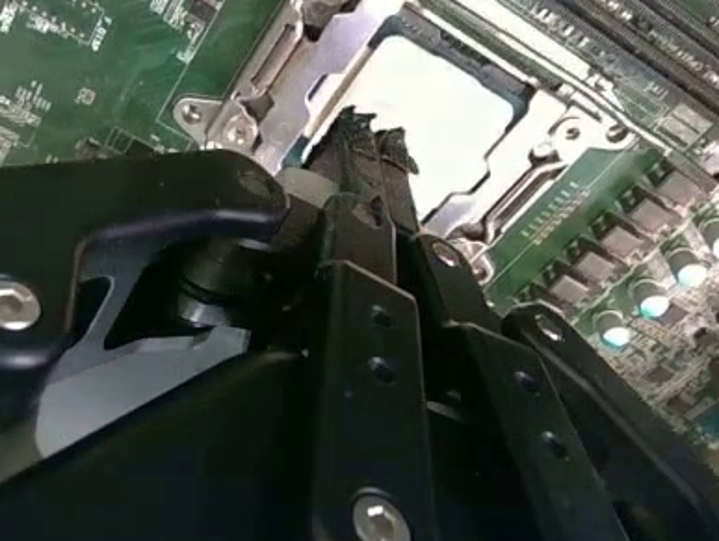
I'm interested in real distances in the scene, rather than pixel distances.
Straight-line distance, the point at column 391, row 417 to the point at column 0, row 250: 4.4 centimeters.
Straight-line distance, the point at column 706, row 385 to the point at column 409, row 86: 14.9 centimeters.
Straight-line distance, the point at column 413, row 92 to the point at column 641, row 168: 6.7 centimeters.
In this image, the depth of the point at column 409, row 86 is roughly 17.4 centimeters.
The distance between the camera and the point at column 641, row 168 comes out to 19.7 centimeters.
Of the point at column 706, row 385 and the point at column 329, row 43, the shallower in depth is the point at column 329, row 43.
For the point at column 391, row 417 versus the point at column 413, row 92, the deeper object is the point at column 413, row 92.
